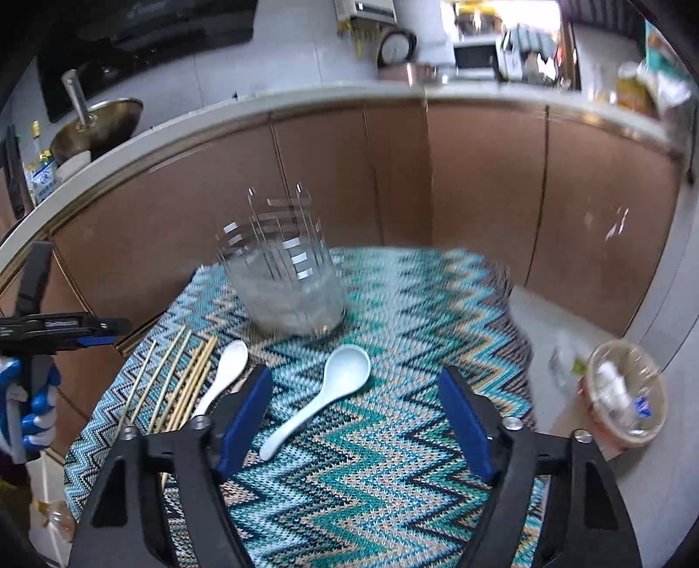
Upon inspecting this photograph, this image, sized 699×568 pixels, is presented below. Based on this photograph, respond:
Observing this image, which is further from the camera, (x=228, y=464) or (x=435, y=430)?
(x=435, y=430)

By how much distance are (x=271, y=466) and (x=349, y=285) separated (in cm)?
27.1

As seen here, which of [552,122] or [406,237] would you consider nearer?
[552,122]

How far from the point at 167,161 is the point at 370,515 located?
0.638 m

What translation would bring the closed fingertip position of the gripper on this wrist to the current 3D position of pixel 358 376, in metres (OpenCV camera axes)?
(0.002, 0.042, 0.129)

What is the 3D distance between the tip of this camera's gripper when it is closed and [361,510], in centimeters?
14.0

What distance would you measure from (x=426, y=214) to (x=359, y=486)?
102.2 cm

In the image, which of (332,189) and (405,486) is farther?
(332,189)

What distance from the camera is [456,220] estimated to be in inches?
38.51

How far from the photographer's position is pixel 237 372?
29.1cm

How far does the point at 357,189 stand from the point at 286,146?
266mm

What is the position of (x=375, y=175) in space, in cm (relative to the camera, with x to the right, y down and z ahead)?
(6.0, -37.8, 77.9)

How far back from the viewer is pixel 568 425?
19.88 inches

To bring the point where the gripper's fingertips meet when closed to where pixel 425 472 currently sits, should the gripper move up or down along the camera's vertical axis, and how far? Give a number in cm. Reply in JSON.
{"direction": "down", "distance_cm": 11.1}

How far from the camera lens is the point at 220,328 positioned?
37.3cm

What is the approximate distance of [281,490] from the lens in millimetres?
186

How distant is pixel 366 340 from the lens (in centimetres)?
31.4

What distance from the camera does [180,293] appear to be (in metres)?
0.529

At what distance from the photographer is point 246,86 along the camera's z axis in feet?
2.657

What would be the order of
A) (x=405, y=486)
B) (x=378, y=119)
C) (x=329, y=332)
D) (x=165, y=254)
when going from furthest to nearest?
(x=378, y=119), (x=165, y=254), (x=329, y=332), (x=405, y=486)

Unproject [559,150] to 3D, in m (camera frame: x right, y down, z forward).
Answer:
(0.590, -0.425, 0.524)

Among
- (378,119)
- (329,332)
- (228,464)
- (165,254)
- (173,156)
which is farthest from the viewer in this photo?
(378,119)

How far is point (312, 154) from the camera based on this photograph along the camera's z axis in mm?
613

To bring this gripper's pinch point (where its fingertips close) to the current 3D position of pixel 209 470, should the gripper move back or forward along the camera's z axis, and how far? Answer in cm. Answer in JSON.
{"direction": "back", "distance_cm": 7.7}

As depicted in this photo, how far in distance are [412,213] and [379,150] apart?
0.299 m

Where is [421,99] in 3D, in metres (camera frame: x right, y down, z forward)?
(0.235, -0.705, 0.752)

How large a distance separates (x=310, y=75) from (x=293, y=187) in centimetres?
86.0
